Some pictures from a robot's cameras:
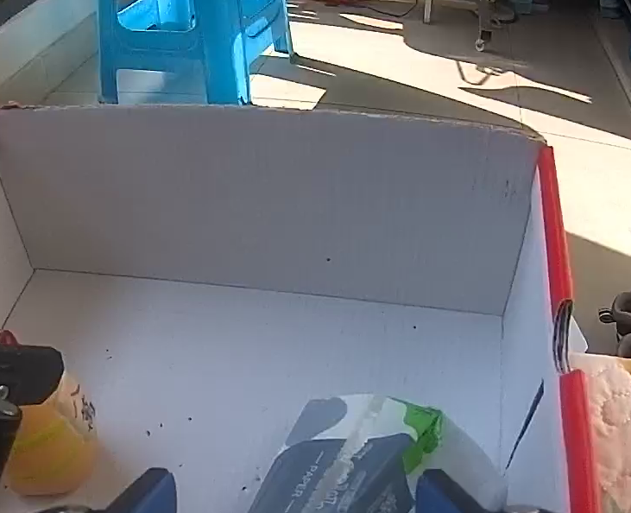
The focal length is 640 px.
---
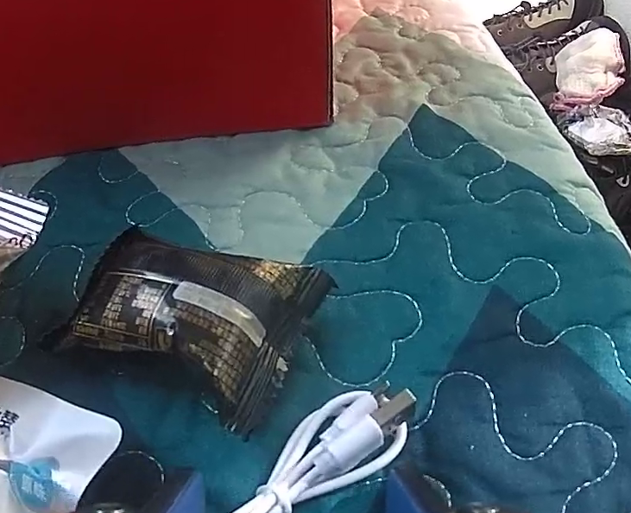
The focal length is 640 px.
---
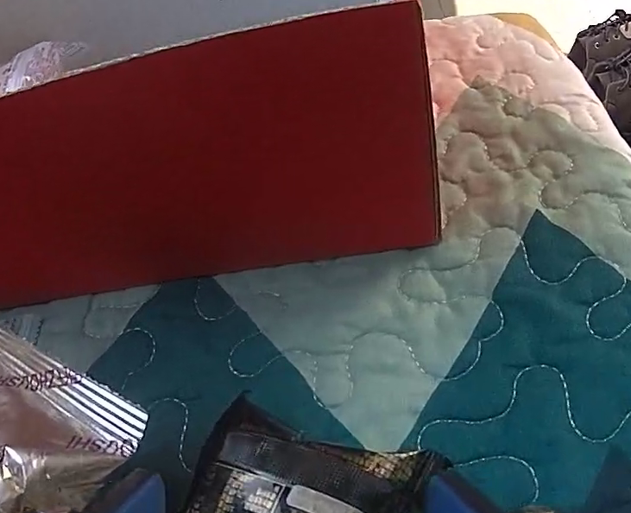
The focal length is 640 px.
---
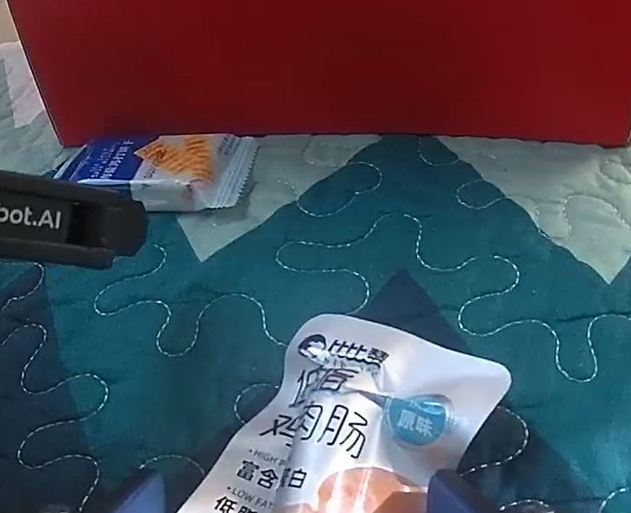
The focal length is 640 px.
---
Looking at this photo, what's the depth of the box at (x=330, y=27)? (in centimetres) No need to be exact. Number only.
25
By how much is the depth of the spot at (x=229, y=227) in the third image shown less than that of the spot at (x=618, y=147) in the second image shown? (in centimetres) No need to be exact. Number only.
36
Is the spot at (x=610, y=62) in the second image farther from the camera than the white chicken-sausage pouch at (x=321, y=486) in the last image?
Yes
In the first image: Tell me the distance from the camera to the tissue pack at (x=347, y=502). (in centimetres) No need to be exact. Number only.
20
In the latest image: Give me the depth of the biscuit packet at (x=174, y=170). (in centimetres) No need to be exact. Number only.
26
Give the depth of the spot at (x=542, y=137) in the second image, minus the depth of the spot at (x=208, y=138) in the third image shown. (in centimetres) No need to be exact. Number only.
6
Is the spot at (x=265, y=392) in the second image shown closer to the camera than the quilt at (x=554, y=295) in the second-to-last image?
Yes
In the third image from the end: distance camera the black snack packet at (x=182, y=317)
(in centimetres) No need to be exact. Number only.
17
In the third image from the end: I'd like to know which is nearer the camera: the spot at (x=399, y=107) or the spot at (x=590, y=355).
spot at (x=590, y=355)
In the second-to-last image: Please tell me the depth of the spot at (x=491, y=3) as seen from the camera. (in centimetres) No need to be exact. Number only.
116
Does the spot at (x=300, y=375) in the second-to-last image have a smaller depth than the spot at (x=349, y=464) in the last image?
No
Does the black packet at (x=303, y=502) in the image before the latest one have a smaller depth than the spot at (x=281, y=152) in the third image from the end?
Yes
